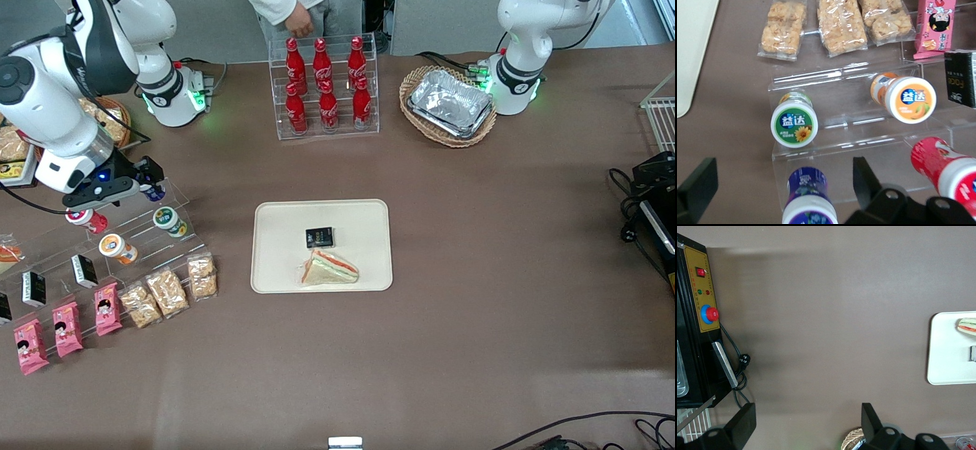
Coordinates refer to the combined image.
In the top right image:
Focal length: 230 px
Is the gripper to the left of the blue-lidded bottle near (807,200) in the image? yes
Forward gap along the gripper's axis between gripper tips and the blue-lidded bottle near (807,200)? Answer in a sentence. Measured along the approach axis, the fingertips are short of the blue-lidded bottle near (807,200) by 5.8 cm.
